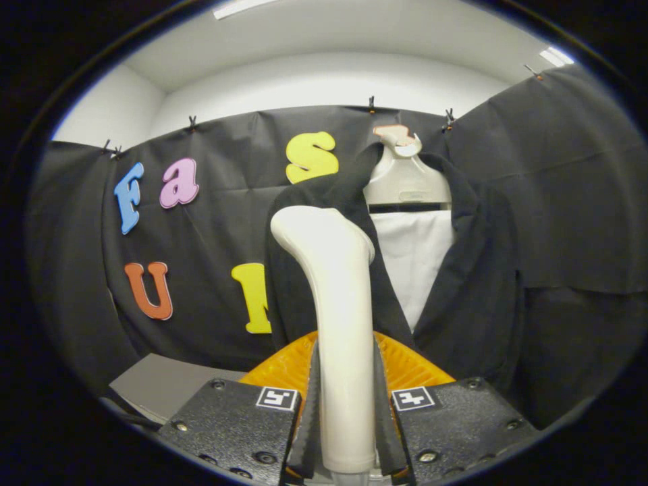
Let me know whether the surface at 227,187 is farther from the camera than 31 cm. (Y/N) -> Y
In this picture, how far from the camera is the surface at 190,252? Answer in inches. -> I'd estimate 27.8 in.
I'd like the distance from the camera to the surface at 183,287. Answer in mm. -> I'd estimate 708 mm.
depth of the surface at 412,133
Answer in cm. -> 75.5 cm, roughly.
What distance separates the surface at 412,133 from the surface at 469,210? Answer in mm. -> Approximately 720 mm.
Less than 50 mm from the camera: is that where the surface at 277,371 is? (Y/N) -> N
